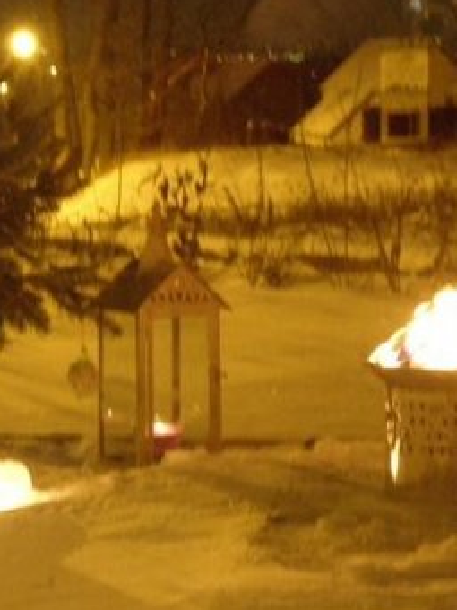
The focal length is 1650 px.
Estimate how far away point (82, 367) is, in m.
7.684
